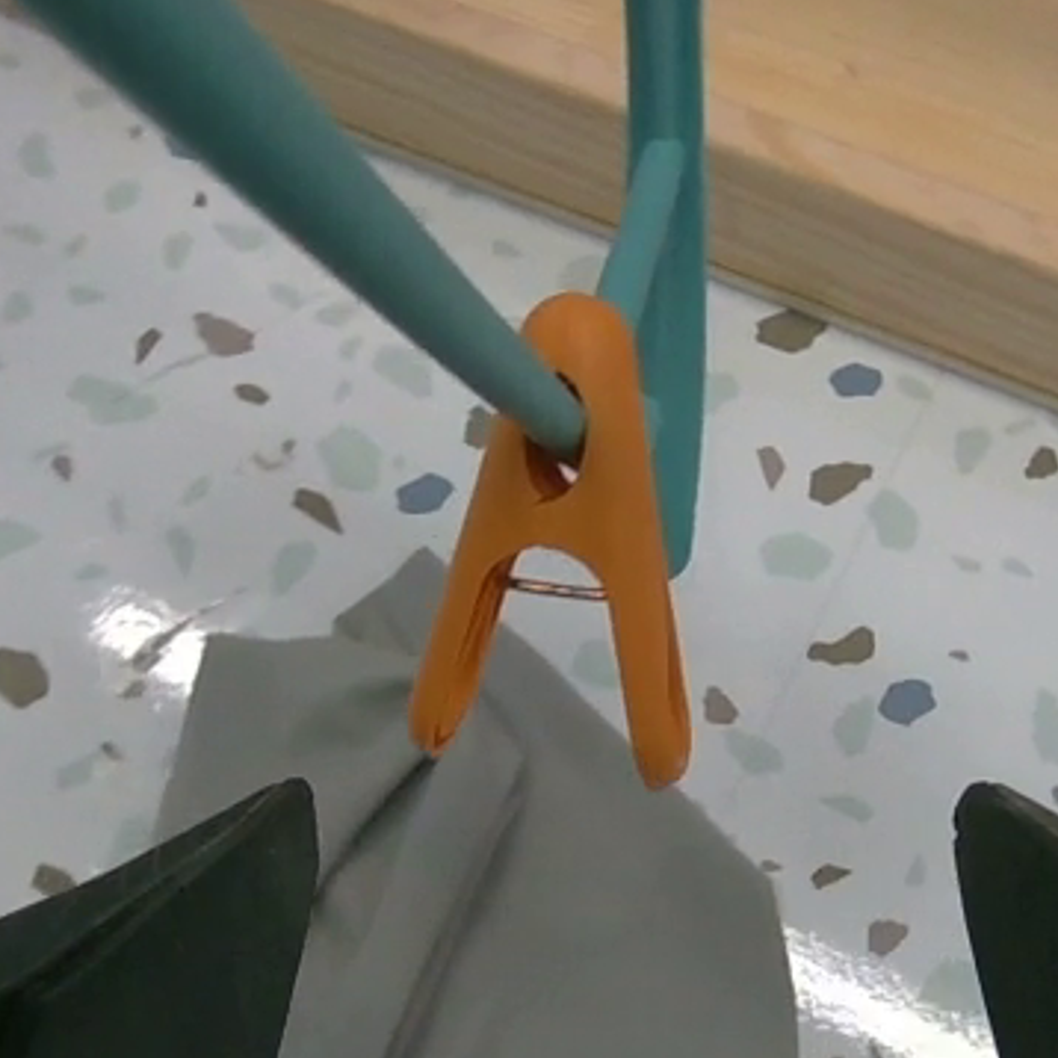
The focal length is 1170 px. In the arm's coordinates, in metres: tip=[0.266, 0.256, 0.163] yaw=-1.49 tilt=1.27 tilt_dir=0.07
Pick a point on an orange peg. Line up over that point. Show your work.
Orange peg: pixel (598, 515)
Where the gripper would land: (617, 976)
Gap right in the picture ≈ -0.005 m
Gap up in the picture ≈ 0.026 m
Picture right, in the arm's axes = (cos(yaw), sin(yaw)) = (cos(-1.49), sin(-1.49)) = (0.081, -0.997)
Picture up, in the arm's axes = (-sin(yaw), cos(yaw)) = (0.997, 0.081)
Move = gap right × picture right + gap up × picture up = -0.005 × (0.081, -0.997) + 0.026 × (0.997, 0.081) = (0.026, 0.007) m
Target = tip + move = (0.266, 0.256) + (0.026, 0.007) = (0.292, 0.263) m
Distance to move = √(0.026² + 0.007²) = 0.027 m
Lined up to begin with (within 0.02 m)? 0.027 ≥ 0.02, so no
